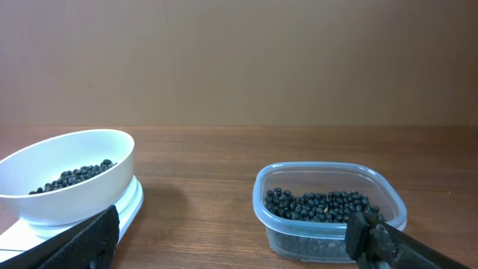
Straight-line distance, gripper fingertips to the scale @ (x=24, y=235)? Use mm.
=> 348
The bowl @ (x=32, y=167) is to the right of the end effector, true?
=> no
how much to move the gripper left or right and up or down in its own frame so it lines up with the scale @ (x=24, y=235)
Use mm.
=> 267 to the left, 169 down
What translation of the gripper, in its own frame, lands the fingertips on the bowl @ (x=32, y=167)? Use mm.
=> 294 to the left, 116 down, 219 forward
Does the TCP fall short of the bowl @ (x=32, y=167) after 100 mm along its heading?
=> yes
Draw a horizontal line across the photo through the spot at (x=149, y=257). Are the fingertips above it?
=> yes
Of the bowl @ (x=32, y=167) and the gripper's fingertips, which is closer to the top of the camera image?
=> the bowl @ (x=32, y=167)
